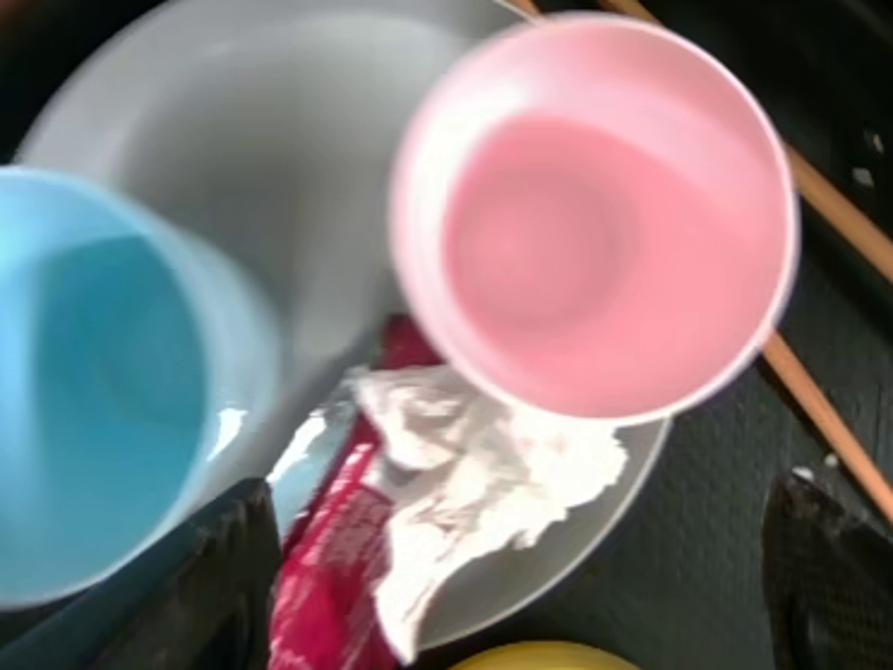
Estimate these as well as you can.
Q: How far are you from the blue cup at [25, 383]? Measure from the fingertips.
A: The fingertips are 147 mm from the blue cup at [25, 383].
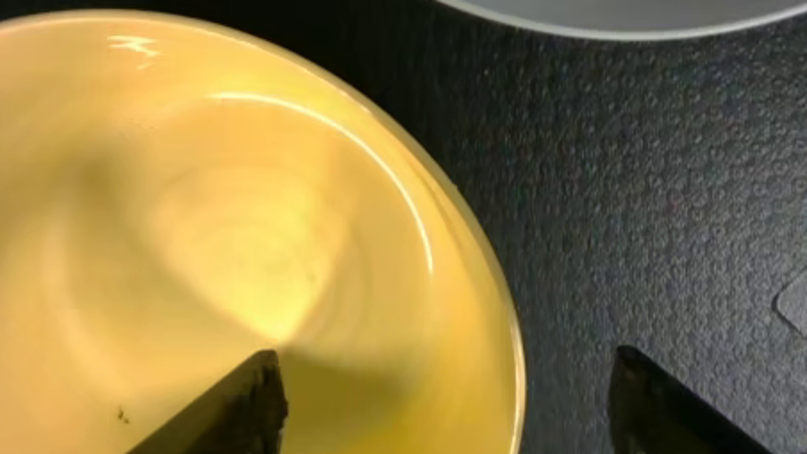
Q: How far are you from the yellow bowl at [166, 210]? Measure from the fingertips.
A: The fingertips are 80 mm from the yellow bowl at [166, 210].
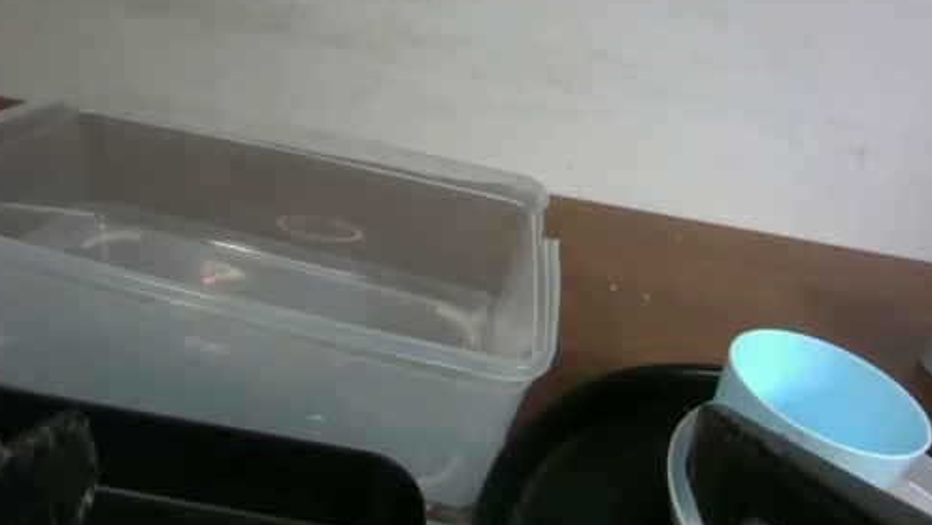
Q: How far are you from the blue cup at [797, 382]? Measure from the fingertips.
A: The fingertips are 287 mm from the blue cup at [797, 382].
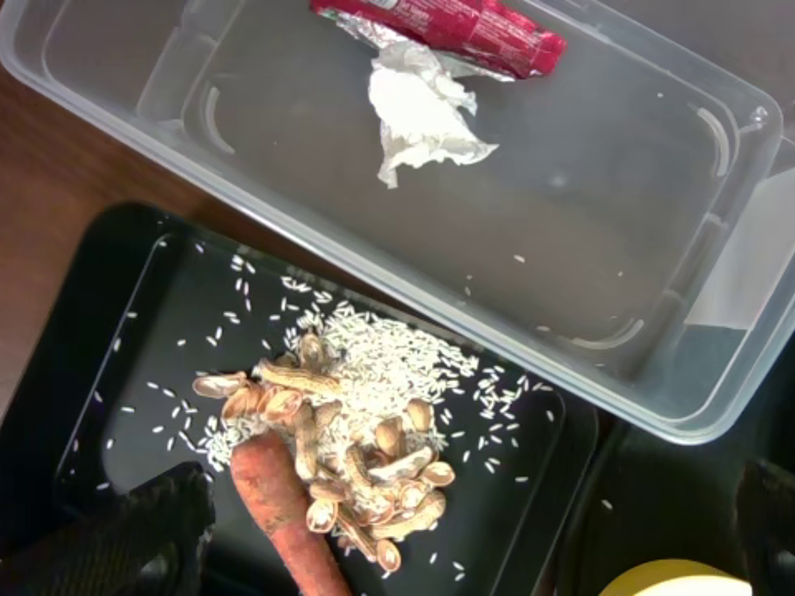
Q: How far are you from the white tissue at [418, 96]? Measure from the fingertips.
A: The fingertips are 211 mm from the white tissue at [418, 96].
